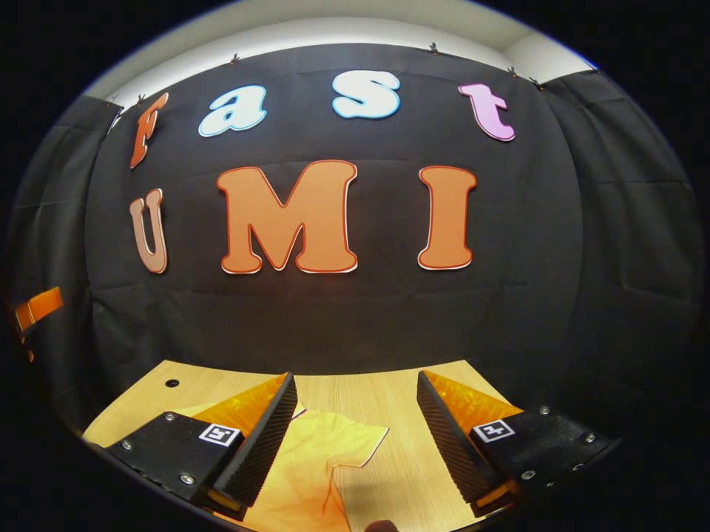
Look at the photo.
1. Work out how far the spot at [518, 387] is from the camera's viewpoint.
That's 26.9 in.
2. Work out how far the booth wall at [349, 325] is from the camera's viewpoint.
That's 24.3 in.
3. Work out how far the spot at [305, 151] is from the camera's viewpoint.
That's 20.3 in.
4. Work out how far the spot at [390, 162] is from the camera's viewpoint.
That's 21.0 in.
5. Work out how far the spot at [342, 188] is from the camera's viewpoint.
That's 21.0 in.
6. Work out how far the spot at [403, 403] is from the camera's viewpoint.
That's 20.0 in.
